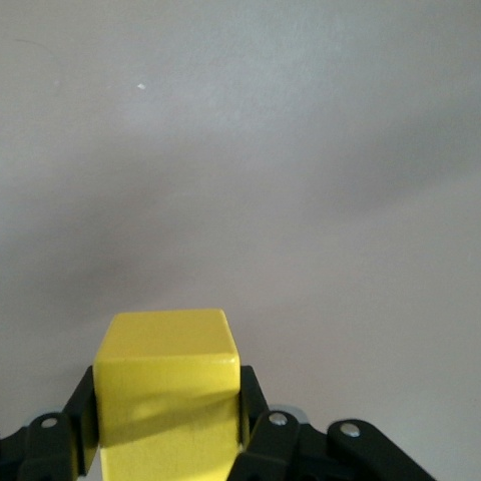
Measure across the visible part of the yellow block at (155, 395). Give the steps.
Real size ~ 4.7 cm
Endpoints: (96, 395), (237, 395)
Size in pixels = 237 - 96 = 141 px
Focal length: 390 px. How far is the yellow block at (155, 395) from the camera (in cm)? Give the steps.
Distance from the camera = focal length * real size / size in pixels = 390 * 4.7 / 141 = 13.0 cm
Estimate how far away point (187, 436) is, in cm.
13.1
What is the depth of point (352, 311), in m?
0.424
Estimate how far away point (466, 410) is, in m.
0.468
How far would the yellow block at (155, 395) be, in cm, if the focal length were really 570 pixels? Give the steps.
Distance from the camera = focal length * real size / size in pixels = 570 * 4.7 / 141 = 19.0 cm
